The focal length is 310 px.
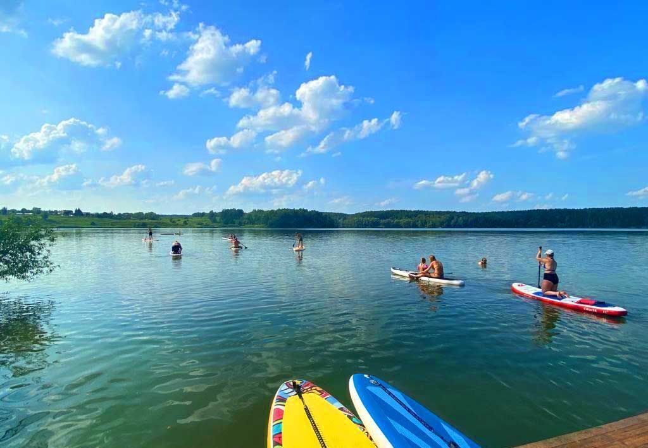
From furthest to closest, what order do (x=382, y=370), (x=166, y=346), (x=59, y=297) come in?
(x=59, y=297) > (x=166, y=346) > (x=382, y=370)

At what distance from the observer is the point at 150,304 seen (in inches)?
727

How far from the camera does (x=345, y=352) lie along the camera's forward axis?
1163 cm

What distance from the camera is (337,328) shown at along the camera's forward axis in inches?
564

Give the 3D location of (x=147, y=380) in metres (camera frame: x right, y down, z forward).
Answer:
(-5.44, 4.82, 9.66)

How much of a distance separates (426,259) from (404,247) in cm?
1893

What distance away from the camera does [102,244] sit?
2467 inches

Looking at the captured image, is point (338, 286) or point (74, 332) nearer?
point (74, 332)

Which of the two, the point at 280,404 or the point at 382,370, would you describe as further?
the point at 382,370

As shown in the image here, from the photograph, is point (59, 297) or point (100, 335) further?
point (59, 297)

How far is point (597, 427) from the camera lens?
20.9 feet

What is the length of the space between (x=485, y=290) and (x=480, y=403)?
644 inches

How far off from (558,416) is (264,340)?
9.67 meters

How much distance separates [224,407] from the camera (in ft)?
27.0

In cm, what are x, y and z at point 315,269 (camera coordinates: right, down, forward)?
(-89, 470, 3262)

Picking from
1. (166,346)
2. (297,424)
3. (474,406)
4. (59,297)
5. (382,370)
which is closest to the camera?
(297,424)

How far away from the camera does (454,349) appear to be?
12078 millimetres

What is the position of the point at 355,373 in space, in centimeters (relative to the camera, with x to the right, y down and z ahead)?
(101, 479, 1010)

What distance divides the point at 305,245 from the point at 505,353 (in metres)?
54.4

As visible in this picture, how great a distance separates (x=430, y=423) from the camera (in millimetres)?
6535

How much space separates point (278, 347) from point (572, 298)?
17258mm

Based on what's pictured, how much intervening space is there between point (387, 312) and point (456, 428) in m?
9.52

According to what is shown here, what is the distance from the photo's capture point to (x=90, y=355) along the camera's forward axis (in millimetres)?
11477
